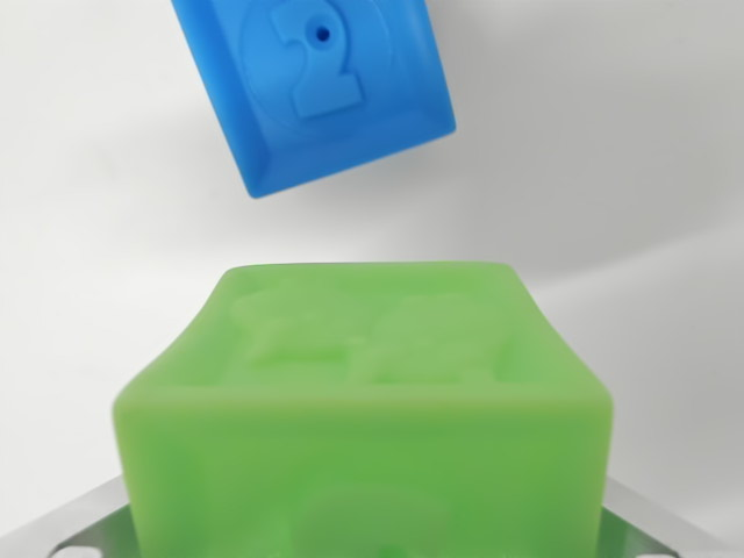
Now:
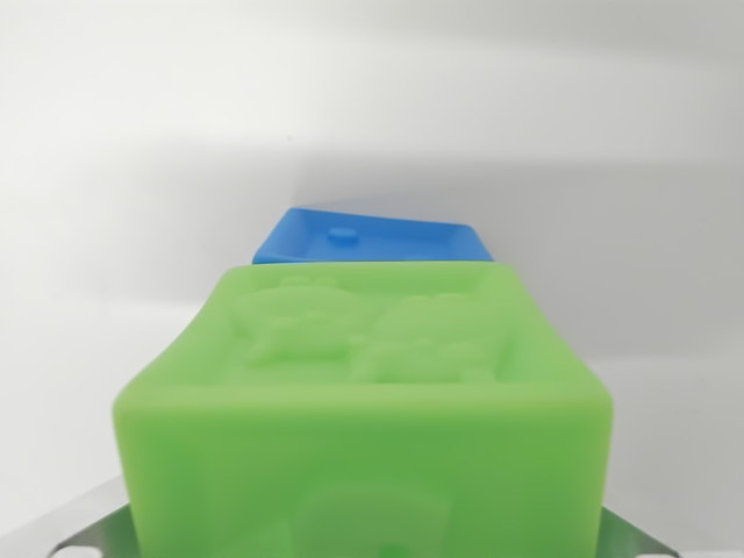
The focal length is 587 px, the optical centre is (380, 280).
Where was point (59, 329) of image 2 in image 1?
[85, 209]
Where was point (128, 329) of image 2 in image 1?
[139, 185]
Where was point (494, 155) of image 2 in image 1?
out of view
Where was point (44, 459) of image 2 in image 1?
[123, 339]
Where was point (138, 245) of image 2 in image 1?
[114, 101]
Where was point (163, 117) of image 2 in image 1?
out of view
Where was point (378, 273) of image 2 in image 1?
moved
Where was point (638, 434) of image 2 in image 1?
[636, 86]
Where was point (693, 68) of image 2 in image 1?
out of view
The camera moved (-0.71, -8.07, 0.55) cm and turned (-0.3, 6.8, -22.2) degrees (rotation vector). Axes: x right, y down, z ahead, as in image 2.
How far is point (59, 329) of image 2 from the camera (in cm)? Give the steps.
Match in image 1: (85, 209)
Lens distortion: small
Corrected for the turn = (85, 209) rotated by (0.3, -6.8, 22.2) degrees = (47, 74)
Parallax in y = 74 - 329 = -255 px
Pixels from centre = 74 - 280 = -206 px
Depth = (focal length * move down - pixels from centre * move ahead) / parallax = (587 * (-8.07) - (-206) * 0.55) / (-255) = (-4737.09 - (-113.3)) / (-255) = -4623.79 / (-255) = 18.1 cm
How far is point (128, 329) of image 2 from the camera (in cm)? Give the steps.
Match in image 1: (139, 185)
Lens distortion: small
Corrected for the turn = (139, 185) rotated by (0.3, -6.8, 22.2) degrees = (113, 74)
Parallax in y = 74 - 329 = -255 px
Pixels from centre = 74 - 280 = -206 px
Depth = (focal length * move down - pixels from centre * move ahead) / parallax = (587 * (-8.07) - (-206) * 0.55) / (-255) = (-4737.09 - (-113.3)) / (-255) = -4623.79 / (-255) = 18.1 cm
